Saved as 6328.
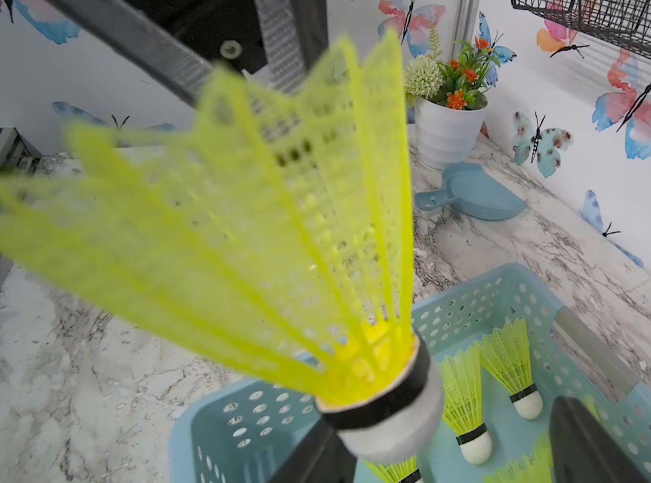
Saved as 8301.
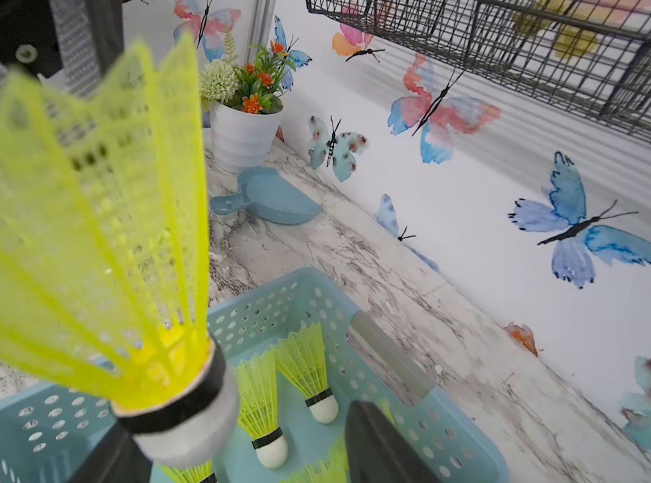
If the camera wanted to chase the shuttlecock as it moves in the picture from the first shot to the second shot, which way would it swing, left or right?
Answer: left
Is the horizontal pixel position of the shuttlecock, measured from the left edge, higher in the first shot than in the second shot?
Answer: yes
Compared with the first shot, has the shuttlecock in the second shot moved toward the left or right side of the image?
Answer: left
